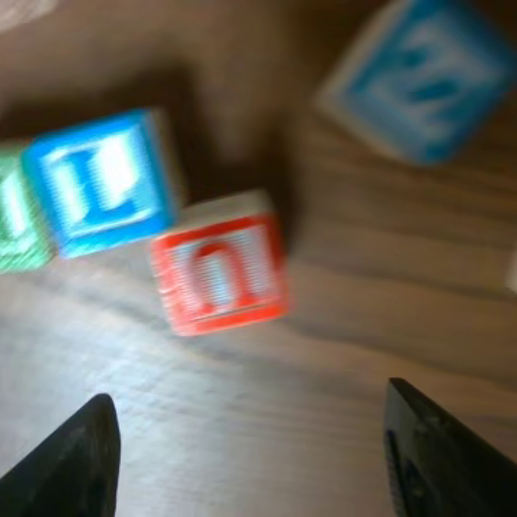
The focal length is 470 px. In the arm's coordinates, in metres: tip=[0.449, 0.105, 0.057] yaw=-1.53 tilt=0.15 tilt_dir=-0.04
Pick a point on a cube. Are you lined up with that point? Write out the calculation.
Cube: at (219, 270)
Spot straight below the gripper: (237, 305)
Gap right in the picture ≈ -0.005 m
Gap up in the picture ≈ 0.021 m
Picture right, in the arm's axes = (cos(yaw), sin(yaw)) = (cos(-1.53), sin(-1.53)) = (0.041, -0.999)
Picture up, in the arm's axes = (-sin(yaw), cos(yaw)) = (0.999, 0.041)
Move = gap right × picture right + gap up × picture up = -0.005 × (0.041, -0.999) + 0.021 × (0.999, 0.041) = (0.021, 0.006) m
Target = tip + move = (0.449, 0.105) + (0.021, 0.006) = (0.470, 0.111) m
Distance to move = √(0.021² + 0.006²) = 0.022 m
Lined up (within 0.02 m)? 0.022 ≥ 0.02, so no
